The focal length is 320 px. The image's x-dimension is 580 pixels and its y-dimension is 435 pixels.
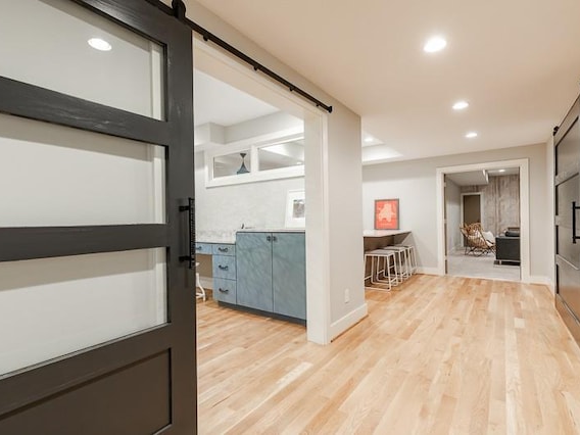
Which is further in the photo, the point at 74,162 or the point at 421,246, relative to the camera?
the point at 421,246

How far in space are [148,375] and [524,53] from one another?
311cm

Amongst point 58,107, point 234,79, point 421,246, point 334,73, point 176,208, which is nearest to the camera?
point 58,107

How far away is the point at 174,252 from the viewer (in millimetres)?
1395

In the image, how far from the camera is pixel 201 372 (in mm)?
2333

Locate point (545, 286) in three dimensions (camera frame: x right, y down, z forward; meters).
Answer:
(4.06, 1.09, 5.02)

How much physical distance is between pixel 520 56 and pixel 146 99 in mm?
2615

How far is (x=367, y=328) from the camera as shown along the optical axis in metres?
3.22

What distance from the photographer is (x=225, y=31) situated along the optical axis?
1.91m

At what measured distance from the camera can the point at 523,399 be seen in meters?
1.94

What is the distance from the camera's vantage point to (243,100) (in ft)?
12.2

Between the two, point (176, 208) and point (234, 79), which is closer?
point (176, 208)

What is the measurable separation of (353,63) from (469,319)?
2.91 metres

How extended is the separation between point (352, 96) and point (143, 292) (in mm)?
2589

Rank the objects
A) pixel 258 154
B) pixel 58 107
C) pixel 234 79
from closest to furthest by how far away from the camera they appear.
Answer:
1. pixel 58 107
2. pixel 234 79
3. pixel 258 154

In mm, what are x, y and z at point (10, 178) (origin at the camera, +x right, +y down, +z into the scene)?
(-894, -126, 1007)

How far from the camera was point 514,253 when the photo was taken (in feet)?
23.9

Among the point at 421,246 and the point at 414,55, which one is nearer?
the point at 414,55

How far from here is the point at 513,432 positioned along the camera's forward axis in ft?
5.41

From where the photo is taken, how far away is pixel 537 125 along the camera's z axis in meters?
4.10

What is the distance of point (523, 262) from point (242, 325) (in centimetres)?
489

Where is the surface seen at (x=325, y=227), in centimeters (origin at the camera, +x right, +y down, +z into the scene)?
(32, 9, 286)

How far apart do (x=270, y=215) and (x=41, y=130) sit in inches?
133
